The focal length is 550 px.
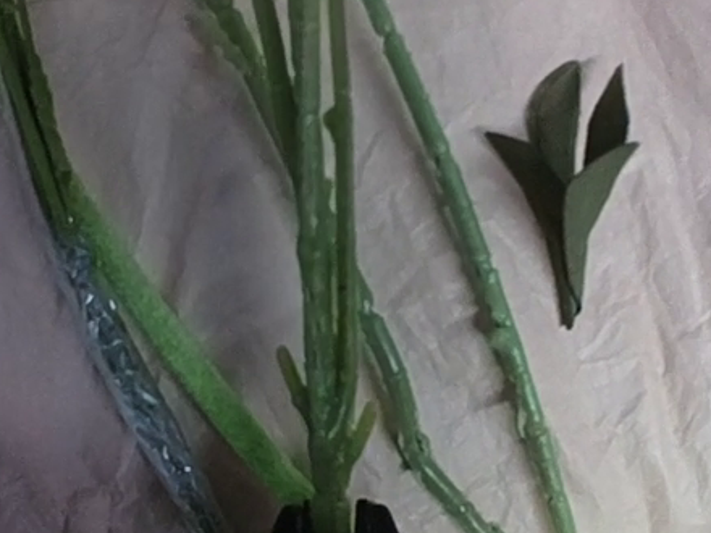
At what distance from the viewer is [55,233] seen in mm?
96

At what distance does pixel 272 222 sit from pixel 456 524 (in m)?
0.075

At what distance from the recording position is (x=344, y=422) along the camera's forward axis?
0.106 m

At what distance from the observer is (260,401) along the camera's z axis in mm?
103

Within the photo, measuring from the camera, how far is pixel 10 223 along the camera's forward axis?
0.097 meters

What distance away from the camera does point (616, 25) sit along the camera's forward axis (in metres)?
0.117

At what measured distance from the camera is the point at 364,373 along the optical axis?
10.7cm

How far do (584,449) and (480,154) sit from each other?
0.070 meters

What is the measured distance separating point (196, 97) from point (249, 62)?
1.3 cm

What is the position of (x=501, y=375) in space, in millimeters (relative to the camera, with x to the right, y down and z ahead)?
(31, 23, 111)

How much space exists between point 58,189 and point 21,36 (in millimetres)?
39

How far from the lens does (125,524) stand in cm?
9.5

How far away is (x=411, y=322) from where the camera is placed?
10.9cm

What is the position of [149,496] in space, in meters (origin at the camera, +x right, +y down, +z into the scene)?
(-0.040, 0.045, 0.097)

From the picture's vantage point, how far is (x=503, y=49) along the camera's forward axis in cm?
11.4

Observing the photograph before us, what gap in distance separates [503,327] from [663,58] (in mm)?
77

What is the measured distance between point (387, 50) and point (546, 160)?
1.63 inches

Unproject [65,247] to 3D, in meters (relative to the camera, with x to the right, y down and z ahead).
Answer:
(-0.056, -0.003, 0.097)
